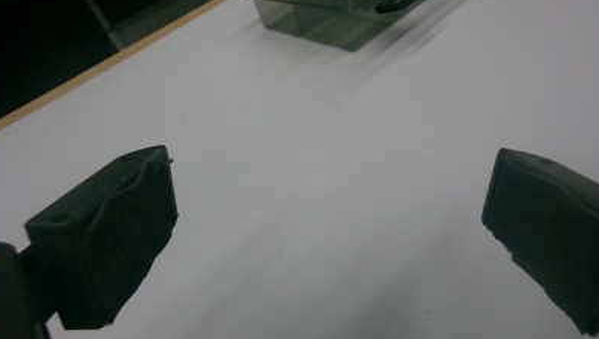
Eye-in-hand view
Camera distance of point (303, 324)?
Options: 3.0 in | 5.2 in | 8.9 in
5.2 in
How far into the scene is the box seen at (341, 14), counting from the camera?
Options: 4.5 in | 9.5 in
9.5 in
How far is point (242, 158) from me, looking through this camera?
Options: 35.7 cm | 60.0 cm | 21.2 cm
21.2 cm
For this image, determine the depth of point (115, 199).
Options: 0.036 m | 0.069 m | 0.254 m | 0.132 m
0.069 m
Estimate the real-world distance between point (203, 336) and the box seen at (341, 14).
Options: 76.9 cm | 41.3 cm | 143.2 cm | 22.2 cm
22.2 cm
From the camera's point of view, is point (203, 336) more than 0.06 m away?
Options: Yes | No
Yes
